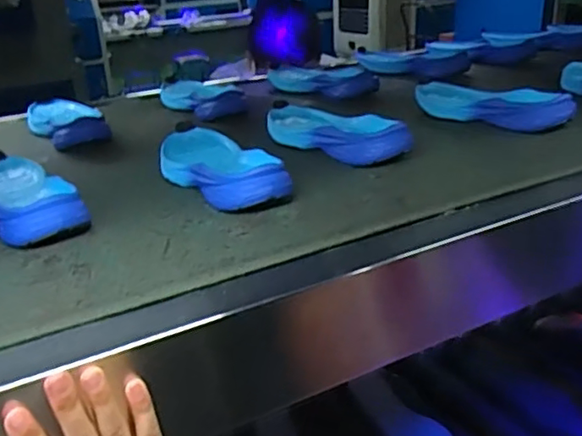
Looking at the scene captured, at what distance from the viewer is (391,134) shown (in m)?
0.683

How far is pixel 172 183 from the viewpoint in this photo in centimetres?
68.3

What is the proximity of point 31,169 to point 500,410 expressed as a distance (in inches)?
32.40

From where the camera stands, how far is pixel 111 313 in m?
0.428

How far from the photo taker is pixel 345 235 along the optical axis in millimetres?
530

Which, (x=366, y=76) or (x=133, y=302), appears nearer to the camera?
(x=133, y=302)

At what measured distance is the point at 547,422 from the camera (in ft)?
3.358

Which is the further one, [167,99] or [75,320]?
[167,99]

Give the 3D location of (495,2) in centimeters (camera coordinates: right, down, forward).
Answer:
(54.6, -58.0, 167.7)

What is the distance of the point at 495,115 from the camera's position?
0.816 metres

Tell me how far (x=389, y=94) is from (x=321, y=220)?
52.8 centimetres

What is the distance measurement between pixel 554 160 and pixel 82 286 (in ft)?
1.622

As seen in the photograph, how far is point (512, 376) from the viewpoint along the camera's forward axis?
1107mm

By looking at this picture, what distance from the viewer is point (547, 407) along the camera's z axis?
1.050m

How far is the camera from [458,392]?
106.2cm

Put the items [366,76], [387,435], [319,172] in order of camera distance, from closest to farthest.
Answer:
[319,172] < [387,435] < [366,76]

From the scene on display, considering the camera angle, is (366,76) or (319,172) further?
(366,76)

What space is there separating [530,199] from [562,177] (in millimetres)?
74

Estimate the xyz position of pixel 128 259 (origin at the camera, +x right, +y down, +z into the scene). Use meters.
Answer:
(-0.135, 0.035, 0.504)

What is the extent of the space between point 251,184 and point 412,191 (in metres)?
0.164

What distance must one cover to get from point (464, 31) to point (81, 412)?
65.44 inches

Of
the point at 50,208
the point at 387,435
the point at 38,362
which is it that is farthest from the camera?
the point at 387,435

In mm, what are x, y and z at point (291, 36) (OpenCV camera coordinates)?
(-1, -438, 1487)
